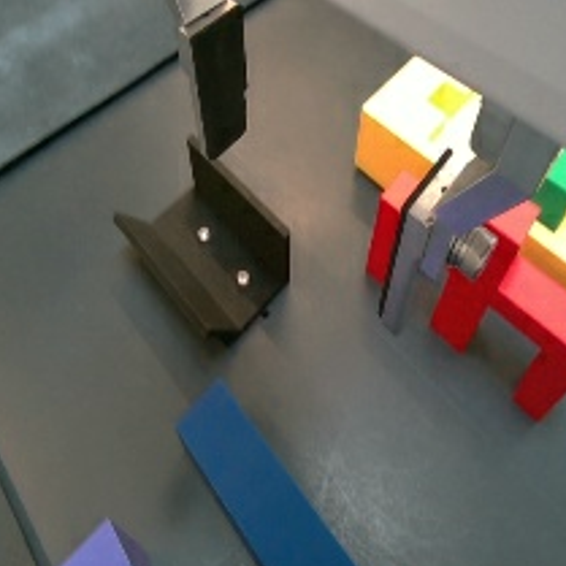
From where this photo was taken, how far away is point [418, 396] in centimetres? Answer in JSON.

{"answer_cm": 31.5}

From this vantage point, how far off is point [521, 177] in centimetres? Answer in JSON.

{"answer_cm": 9.2}

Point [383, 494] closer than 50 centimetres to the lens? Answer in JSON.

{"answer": true}

